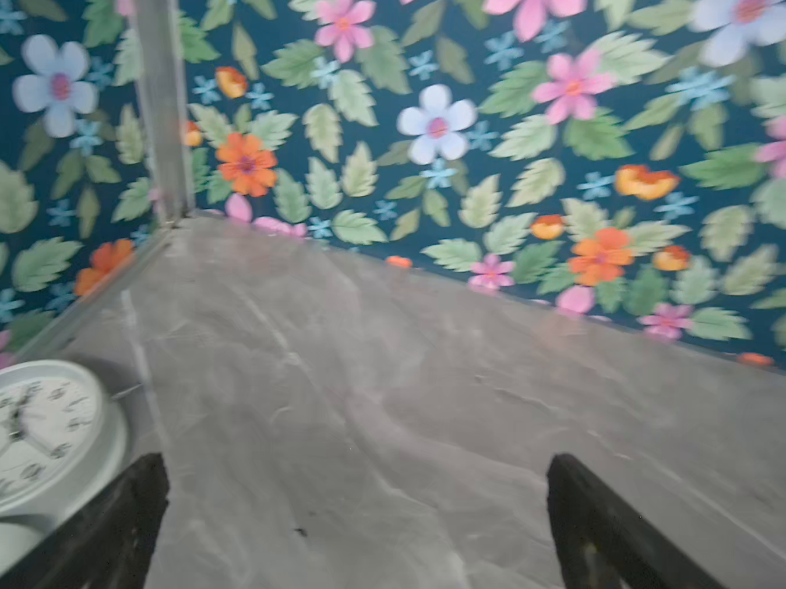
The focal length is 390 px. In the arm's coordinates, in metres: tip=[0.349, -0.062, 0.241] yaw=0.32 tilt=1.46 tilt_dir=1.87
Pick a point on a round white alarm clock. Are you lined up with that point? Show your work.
Round white alarm clock: at (18, 448)
Where the gripper would land if lowered straight down: below the picture
Gap right in the picture: about -0.187 m
Gap up in the picture: about 0.098 m
Picture right, in the arm's axes = (cos(yaw), sin(yaw)) = (cos(0.32), sin(0.32)) = (0.949, 0.315)
Picture up, in the arm's axes = (-sin(yaw), cos(yaw)) = (-0.315, 0.949)
Move = gap right * picture right + gap up * picture up = -0.187 * (0.949, 0.315) + 0.098 * (-0.315, 0.949) = (-0.208, 0.034) m
Goal = tip + move = (0.349, -0.062) + (-0.208, 0.034) = (0.141, -0.028) m
Length of the move = sqrt((-0.208)^2 + 0.034^2) = 0.211 m
Lined up (within 0.02 m)? 0.211 >= 0.02, so no
